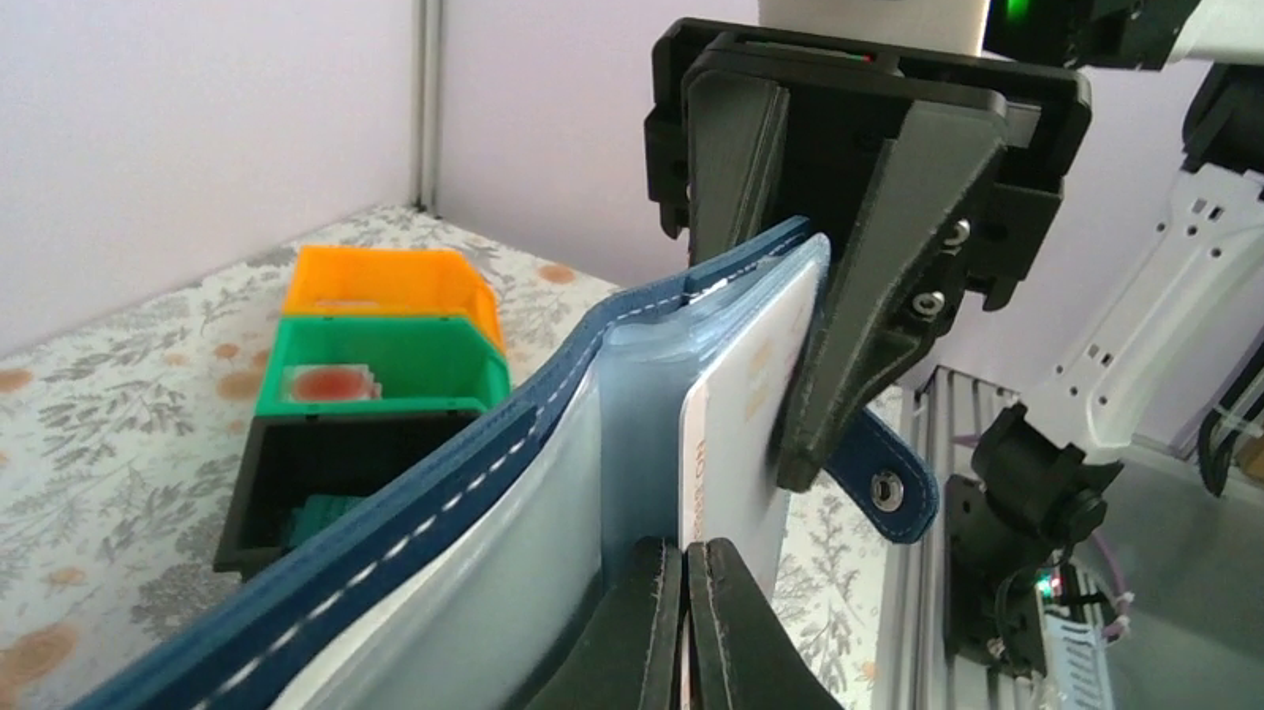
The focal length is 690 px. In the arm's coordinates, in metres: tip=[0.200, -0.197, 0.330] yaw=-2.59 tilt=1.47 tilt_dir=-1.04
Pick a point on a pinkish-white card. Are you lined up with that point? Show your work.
Pinkish-white card: at (744, 410)
Spot straight below the gripper: (686, 576)
Gap right in the picture: about 0.007 m
Gap up in the picture: about 0.021 m
Picture right, in the arm's axes = (cos(yaw), sin(yaw)) = (cos(-2.59), sin(-2.59)) = (-0.852, -0.524)
Picture up, in the arm's axes = (-sin(yaw), cos(yaw)) = (0.524, -0.852)
Move = gap right * picture right + gap up * picture up = 0.007 * (-0.852, -0.524) + 0.021 * (0.524, -0.852) = (0.005, -0.022) m
Goal = tip + move = (0.200, -0.197) + (0.005, -0.022) = (0.205, -0.219) m
Distance to move = sqrt(0.005^2 + (-0.022)^2) = 0.023 m
Lined up (within 0.02 m)? 0.023 >= 0.02, so no
